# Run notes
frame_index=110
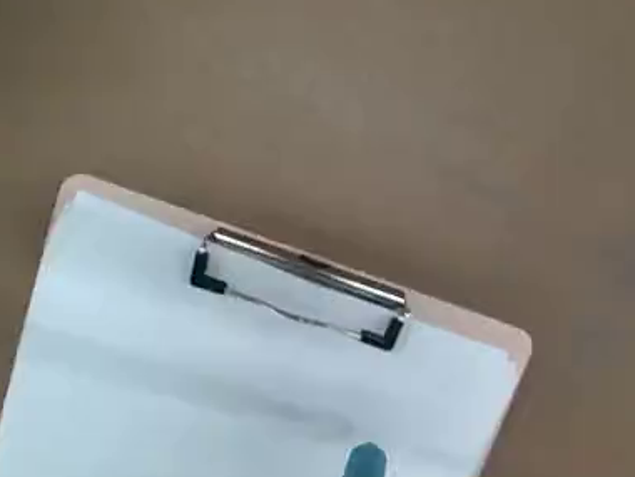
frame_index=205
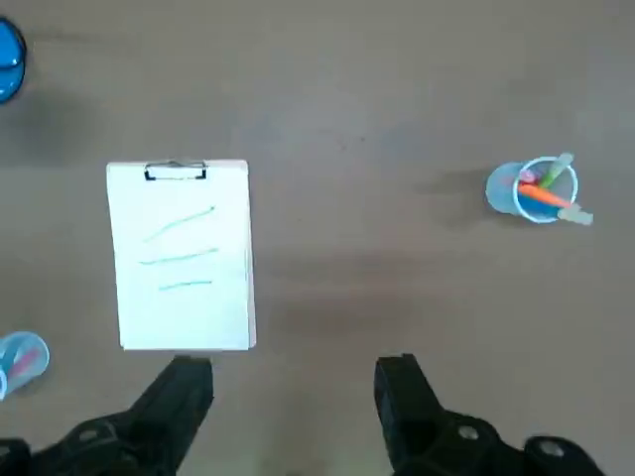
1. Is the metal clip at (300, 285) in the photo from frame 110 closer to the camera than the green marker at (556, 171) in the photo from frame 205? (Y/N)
Y
